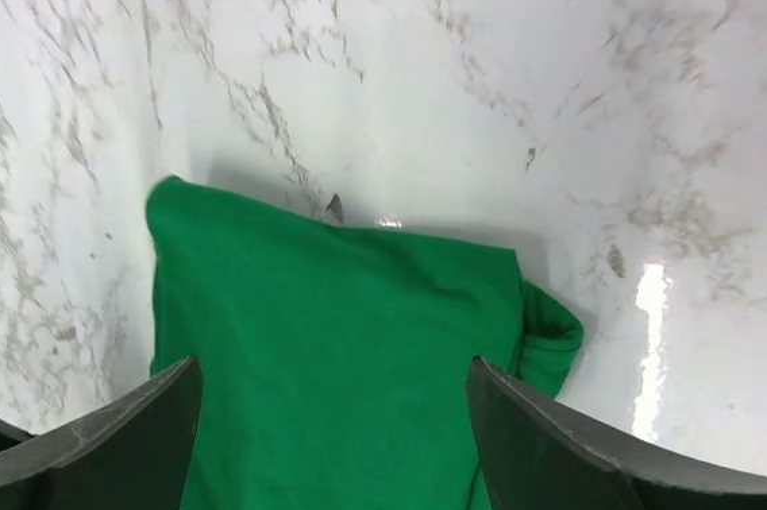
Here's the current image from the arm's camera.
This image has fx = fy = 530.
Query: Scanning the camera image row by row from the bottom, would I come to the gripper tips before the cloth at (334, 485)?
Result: no
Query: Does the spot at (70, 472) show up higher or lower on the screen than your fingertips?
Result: lower
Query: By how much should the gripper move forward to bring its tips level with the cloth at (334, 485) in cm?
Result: 2.1 centimeters
